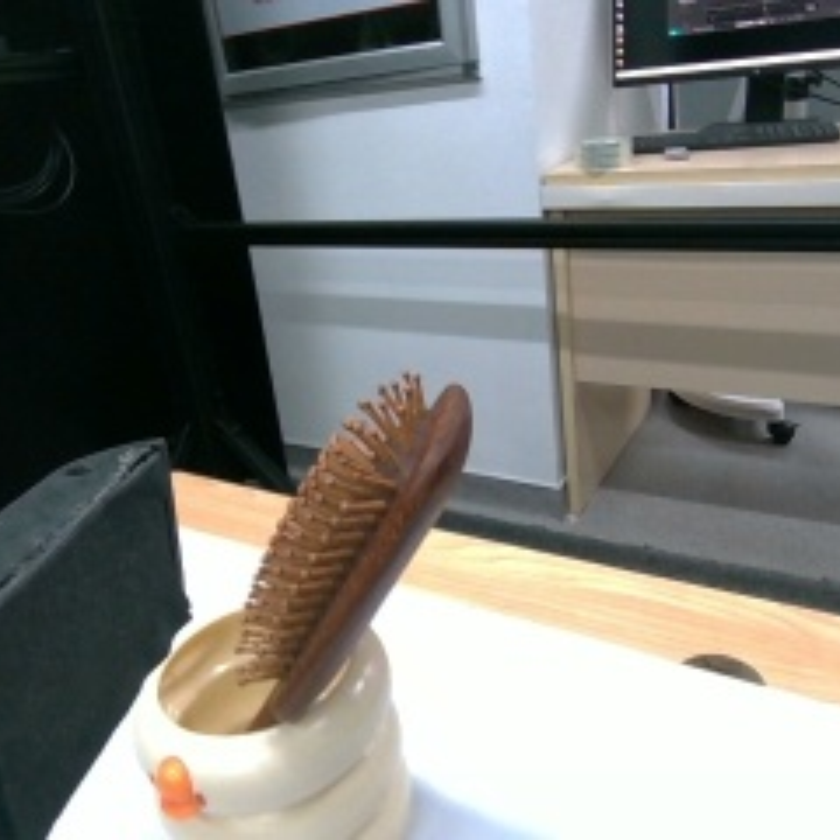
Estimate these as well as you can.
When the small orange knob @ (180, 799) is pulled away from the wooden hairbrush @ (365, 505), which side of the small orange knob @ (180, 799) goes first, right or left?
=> left
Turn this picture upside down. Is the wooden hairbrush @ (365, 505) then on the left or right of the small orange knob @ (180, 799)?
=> left
